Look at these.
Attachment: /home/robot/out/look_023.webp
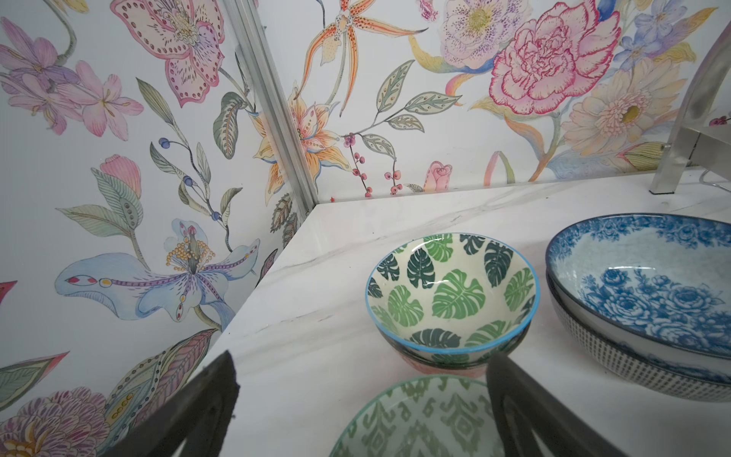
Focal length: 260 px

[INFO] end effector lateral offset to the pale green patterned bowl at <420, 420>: 2.8 cm to the right.
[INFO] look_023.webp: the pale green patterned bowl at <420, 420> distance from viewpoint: 12.3 cm.
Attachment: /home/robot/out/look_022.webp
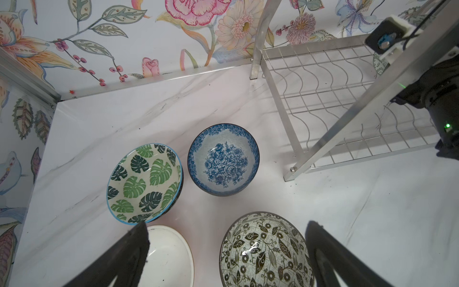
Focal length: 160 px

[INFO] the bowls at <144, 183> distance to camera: 29.3 cm.
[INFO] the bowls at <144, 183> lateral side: Left.
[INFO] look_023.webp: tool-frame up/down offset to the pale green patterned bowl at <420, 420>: 4.7 cm down.
